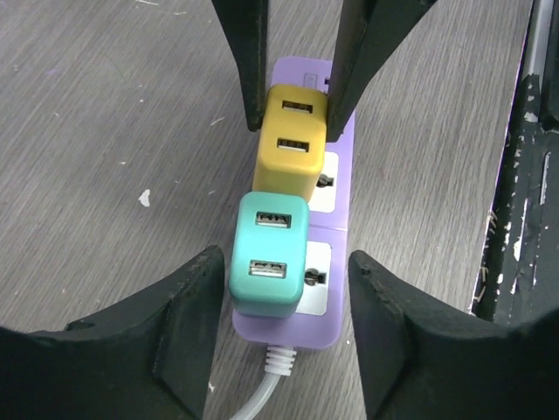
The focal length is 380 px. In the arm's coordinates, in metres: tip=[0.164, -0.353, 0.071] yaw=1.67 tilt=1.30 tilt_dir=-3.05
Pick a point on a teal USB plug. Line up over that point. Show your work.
Teal USB plug: pixel (269, 249)
Where the gripper would land: (285, 257)
Gap right in the picture ≈ -0.006 m
Gap up in the picture ≈ -0.004 m
Picture right, in the arm's axes = (cos(yaw), sin(yaw)) = (cos(1.67), sin(1.67)) = (-0.099, 0.995)
Picture up, in the arm's axes = (-sin(yaw), cos(yaw)) = (-0.995, -0.099)
Move = gap right · picture right + gap up · picture up = -0.006 · (-0.099, 0.995) + (-0.004) · (-0.995, -0.099) = (0.005, -0.006) m
New position = tip + move = (0.164, -0.353) + (0.005, -0.006) = (0.169, -0.359) m
Distance to move = √(0.005² + (-0.006)²) = 0.008 m
Lined up before the move (within 0.02 m)? 0.008 < 0.02, so yes
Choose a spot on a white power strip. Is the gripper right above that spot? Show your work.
White power strip: pixel (314, 302)
Where the gripper would land: (285, 257)
Gap right in the picture ≈ 0.013 m
Gap up in the picture ≈ -0.012 m
Picture right, in the arm's axes = (cos(yaw), sin(yaw)) = (cos(1.67), sin(1.67)) = (-0.099, 0.995)
Picture up, in the arm's axes = (-sin(yaw), cos(yaw)) = (-0.995, -0.099)
Move = gap right · picture right + gap up · picture up = 0.013 · (-0.099, 0.995) + (-0.012) · (-0.995, -0.099) = (0.011, 0.014) m
New position = tip + move = (0.164, -0.353) + (0.011, 0.014) = (0.175, -0.339) m
Distance to move = √(0.011² + 0.014²) = 0.018 m
Lined up (within 0.02 m)? 0.018 < 0.02, so yes
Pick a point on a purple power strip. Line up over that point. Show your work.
Purple power strip: pixel (303, 332)
Where the gripper would land: (285, 257)
Gap right in the picture ≈ 0.009 m
Gap up in the picture ≈ -0.025 m
Picture right, in the arm's axes = (cos(yaw), sin(yaw)) = (cos(1.67), sin(1.67)) = (-0.099, 0.995)
Picture up, in the arm's axes = (-sin(yaw), cos(yaw)) = (-0.995, -0.099)
Move = gap right · picture right + gap up · picture up = 0.009 · (-0.099, 0.995) + (-0.025) · (-0.995, -0.099) = (0.024, 0.011) m
New position = tip + move = (0.164, -0.353) + (0.024, 0.011) = (0.188, -0.342) m
Distance to move = √(0.024² + 0.011²) = 0.026 m
Lined up before the move (within 0.02 m)? 0.026 ≥ 0.02, so no
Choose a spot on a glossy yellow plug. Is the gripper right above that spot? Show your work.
Glossy yellow plug: pixel (293, 129)
Where the gripper would land: (285, 257)
Gap right in the picture ≈ 0.001 m
Gap up in the picture ≈ 0.044 m
Picture right, in the arm's axes = (cos(yaw), sin(yaw)) = (cos(1.67), sin(1.67)) = (-0.099, 0.995)
Picture up, in the arm's axes = (-sin(yaw), cos(yaw)) = (-0.995, -0.099)
Move = gap right · picture right + gap up · picture up = 0.001 · (-0.099, 0.995) + 0.044 · (-0.995, -0.099) = (-0.044, -0.003) m
New position = tip + move = (0.164, -0.353) + (-0.044, -0.003) = (0.120, -0.356) m
Distance to move = √((-0.044)² + (-0.003)²) = 0.044 m
Lined up (within 0.02 m)? 0.044 ≥ 0.02, so no
